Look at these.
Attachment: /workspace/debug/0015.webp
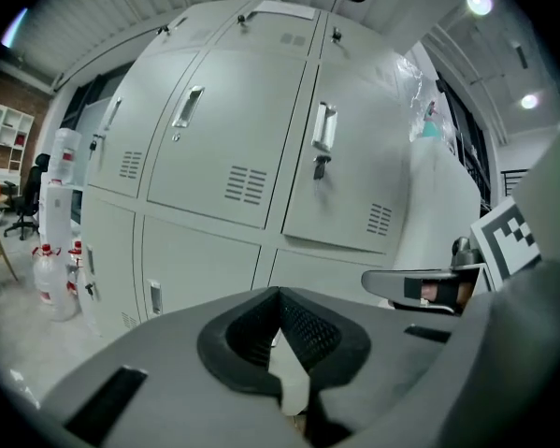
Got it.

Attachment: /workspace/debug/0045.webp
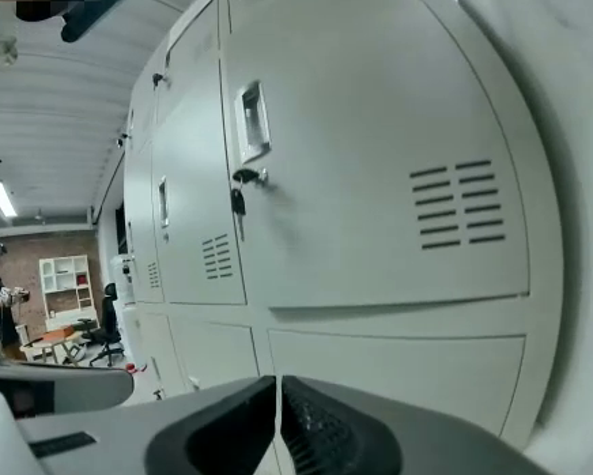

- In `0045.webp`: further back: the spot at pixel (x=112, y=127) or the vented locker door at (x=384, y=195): spot at pixel (x=112, y=127)
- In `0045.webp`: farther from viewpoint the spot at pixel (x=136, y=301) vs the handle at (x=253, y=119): spot at pixel (x=136, y=301)
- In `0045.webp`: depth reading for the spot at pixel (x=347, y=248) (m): 0.176
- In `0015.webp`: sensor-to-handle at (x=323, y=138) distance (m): 0.236
